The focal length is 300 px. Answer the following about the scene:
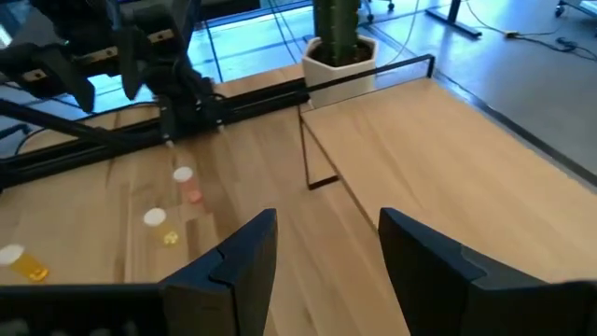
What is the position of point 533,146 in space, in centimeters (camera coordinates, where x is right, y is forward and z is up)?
(129.6, 170.0, 12.6)

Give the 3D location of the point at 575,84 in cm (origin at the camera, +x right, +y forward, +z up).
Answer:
(188.2, 208.6, 58.3)

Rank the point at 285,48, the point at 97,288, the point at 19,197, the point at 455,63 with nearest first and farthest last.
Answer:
1. the point at 97,288
2. the point at 19,197
3. the point at 455,63
4. the point at 285,48

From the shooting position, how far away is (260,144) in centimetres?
59.1

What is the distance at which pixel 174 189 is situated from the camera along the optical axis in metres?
0.524

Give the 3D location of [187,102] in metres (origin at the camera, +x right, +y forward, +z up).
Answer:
(-0.229, 0.586, 0.128)

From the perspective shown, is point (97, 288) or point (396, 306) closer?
point (97, 288)

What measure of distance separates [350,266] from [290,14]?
3.613 metres

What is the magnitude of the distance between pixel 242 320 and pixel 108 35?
0.393 m

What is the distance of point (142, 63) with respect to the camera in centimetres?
36.2

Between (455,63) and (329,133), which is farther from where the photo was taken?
(455,63)

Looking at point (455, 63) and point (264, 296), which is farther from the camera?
point (455, 63)

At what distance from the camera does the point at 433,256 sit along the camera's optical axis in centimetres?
7.0

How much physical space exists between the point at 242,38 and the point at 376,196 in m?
3.220

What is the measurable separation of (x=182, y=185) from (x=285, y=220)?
0.557 ft

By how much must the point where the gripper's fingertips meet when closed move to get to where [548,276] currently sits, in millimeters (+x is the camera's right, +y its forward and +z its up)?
(176, 119, -64)

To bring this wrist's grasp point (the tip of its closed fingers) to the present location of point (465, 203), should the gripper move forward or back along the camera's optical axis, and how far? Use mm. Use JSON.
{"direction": "forward", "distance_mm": 172}

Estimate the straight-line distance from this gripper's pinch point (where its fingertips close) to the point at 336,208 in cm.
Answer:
36.3

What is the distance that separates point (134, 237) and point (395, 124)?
16.24 inches

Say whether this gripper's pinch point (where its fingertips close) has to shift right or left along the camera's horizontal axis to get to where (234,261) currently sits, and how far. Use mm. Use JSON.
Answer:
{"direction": "left", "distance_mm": 26}

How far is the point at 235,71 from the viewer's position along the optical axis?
2.659 metres

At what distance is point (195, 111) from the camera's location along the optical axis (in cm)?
60.2

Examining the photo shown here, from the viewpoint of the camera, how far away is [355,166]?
12.73 inches

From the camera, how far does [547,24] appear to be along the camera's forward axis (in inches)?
108.79

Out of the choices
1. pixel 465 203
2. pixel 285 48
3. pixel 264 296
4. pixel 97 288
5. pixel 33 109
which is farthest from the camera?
pixel 285 48

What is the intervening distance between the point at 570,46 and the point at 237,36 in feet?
9.826

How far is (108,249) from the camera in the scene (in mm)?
446
